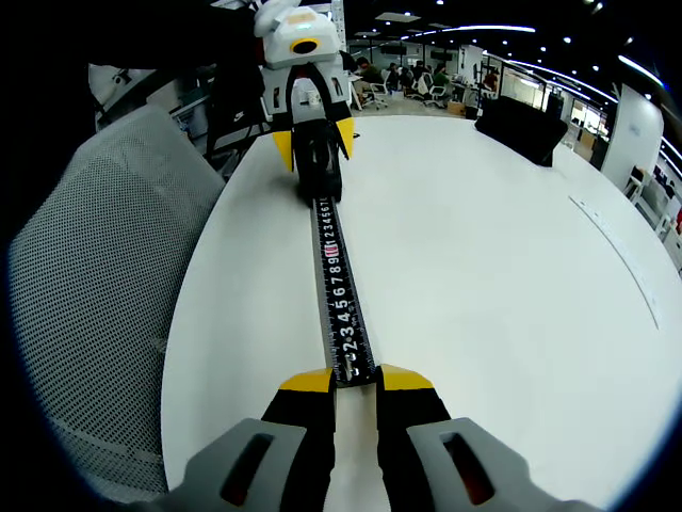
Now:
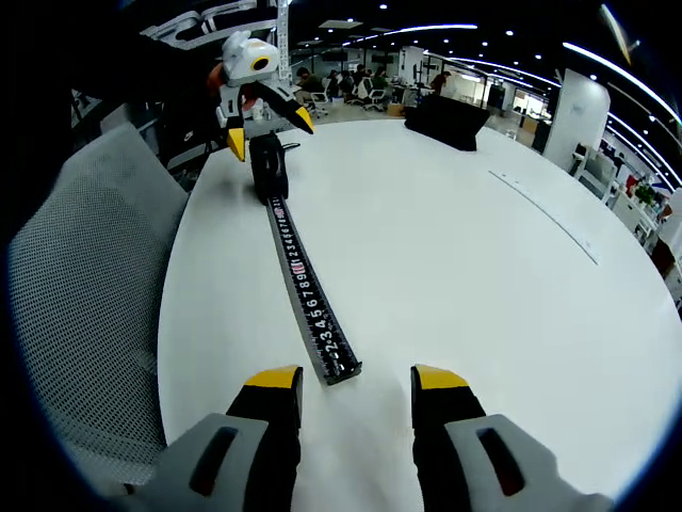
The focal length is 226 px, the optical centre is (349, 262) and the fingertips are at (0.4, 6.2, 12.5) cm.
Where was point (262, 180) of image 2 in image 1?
[308, 173]
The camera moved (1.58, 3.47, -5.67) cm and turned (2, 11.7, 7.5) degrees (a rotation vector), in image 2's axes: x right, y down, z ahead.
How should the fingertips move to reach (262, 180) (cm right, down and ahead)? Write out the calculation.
Match in image 1: (308, 173)
Lens distortion: too large to triangulate
Depth ≈ 26.8 cm
Right of the camera ≈ -11.4 cm
Down from the camera ≈ -10.7 cm
Offset = (right, down, depth) − fingertips = (-11.4, -10.7, 26.8) − (0.4, 6.2, 12.5) = (-11.8, -16.9, 14.3) cm
If I closed now, would that point be between the fingertips? no
